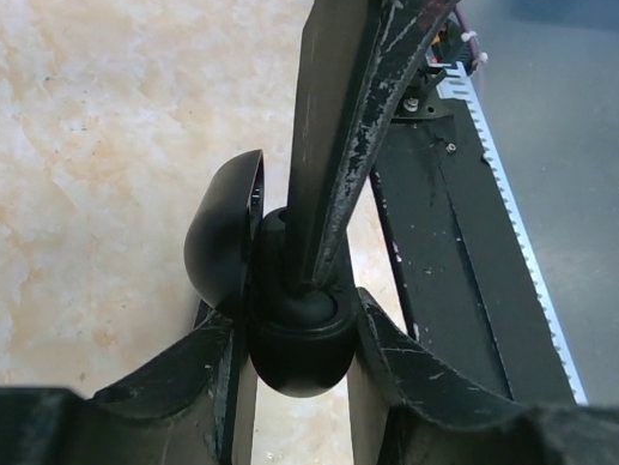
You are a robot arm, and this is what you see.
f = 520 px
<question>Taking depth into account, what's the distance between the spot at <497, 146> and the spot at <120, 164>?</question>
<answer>0.334 meters.</answer>
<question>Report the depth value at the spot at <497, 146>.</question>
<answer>0.486 meters.</answer>
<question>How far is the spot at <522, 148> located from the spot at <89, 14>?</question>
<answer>0.405 meters.</answer>
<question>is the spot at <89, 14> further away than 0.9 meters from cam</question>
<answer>No.</answer>
